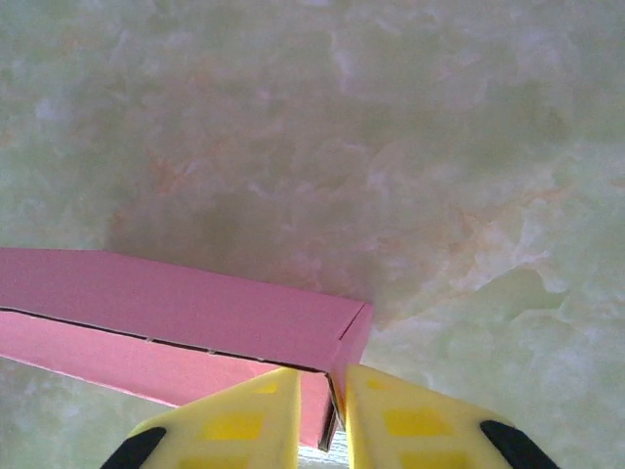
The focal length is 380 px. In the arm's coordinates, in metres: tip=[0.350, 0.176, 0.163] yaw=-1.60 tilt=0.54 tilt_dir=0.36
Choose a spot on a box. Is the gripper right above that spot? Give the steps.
Box: pixel (176, 304)
Where the gripper would land: (329, 373)
Error right in the picture ~ -0.071 m
Error up in the picture ~ 0.013 m
Picture right, in the arm's axes = (cos(yaw), sin(yaw)) = (cos(-1.60), sin(-1.60)) = (-0.029, -1.000)
Picture up, in the arm's axes = (-sin(yaw), cos(yaw)) = (1.000, -0.029)
Move = error right * picture right + error up * picture up = -0.071 * (-0.029, -1.000) + 0.013 * (1.000, -0.029) = (0.015, 0.071) m
New position = tip + move = (0.350, 0.176) + (0.015, 0.071) = (0.365, 0.247) m
Length of the move = sqrt(0.015**2 + 0.071**2) = 0.073 m
Lined up (within 0.02 m)? 0.073 >= 0.02, so no
